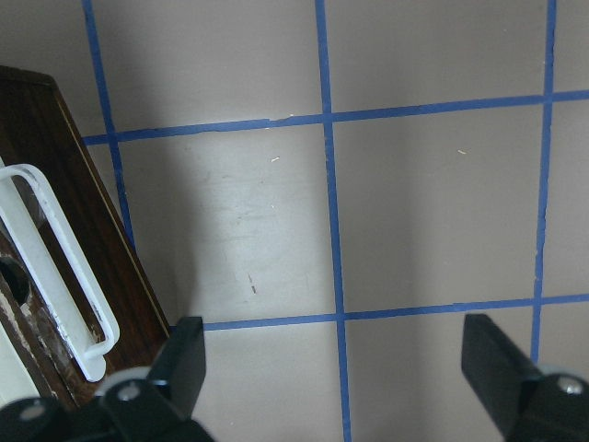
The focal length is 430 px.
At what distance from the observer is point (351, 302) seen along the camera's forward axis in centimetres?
51.6

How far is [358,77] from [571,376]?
0.401 metres

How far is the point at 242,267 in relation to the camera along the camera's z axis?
1.660 ft

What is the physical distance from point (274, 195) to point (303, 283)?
110 millimetres

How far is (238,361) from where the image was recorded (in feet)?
1.756

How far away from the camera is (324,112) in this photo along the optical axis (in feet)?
1.523

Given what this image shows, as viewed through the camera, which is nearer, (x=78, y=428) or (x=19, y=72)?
(x=78, y=428)

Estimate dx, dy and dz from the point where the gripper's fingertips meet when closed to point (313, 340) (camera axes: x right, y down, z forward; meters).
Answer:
(0.003, 0.109, 0.369)

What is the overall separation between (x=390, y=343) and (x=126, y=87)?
0.423 meters

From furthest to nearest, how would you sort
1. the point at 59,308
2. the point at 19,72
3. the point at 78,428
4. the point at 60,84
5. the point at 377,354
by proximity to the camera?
the point at 377,354
the point at 60,84
the point at 19,72
the point at 59,308
the point at 78,428

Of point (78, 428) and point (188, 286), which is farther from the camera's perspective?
point (188, 286)

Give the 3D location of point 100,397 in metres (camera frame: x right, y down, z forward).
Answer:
(-0.045, 0.040, 0.097)

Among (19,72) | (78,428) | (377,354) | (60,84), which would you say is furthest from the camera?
(377,354)

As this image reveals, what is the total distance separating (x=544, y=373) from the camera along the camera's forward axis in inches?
4.29

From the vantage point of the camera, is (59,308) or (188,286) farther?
(188,286)

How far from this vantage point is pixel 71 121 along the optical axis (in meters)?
0.459

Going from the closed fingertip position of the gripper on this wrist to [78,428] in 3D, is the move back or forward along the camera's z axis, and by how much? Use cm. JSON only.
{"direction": "back", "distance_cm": 6.5}

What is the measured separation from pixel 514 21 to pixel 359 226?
10.50 inches

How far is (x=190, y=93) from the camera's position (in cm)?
46.0

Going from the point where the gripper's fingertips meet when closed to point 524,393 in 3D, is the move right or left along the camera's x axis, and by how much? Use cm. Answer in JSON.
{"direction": "right", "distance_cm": 4.3}

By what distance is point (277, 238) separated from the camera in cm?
49.7

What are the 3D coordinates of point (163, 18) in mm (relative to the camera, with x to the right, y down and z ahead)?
(-142, -206, 442)

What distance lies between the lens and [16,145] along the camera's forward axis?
361 millimetres

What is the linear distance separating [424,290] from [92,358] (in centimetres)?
35.7

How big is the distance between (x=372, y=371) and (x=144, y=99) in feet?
1.364

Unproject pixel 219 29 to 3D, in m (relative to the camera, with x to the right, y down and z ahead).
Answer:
(-0.085, -0.197, 0.444)

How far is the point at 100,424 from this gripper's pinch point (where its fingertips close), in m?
0.086
